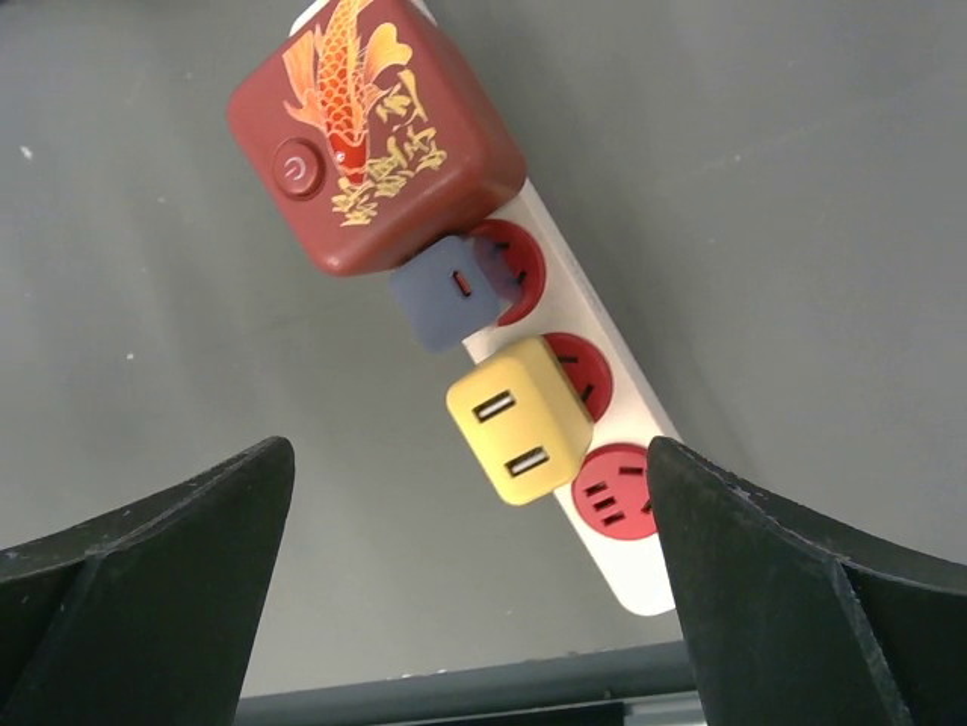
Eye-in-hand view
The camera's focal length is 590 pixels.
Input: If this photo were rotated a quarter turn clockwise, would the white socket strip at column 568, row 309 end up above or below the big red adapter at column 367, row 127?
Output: below
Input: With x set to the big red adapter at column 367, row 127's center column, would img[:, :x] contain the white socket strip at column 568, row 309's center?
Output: no
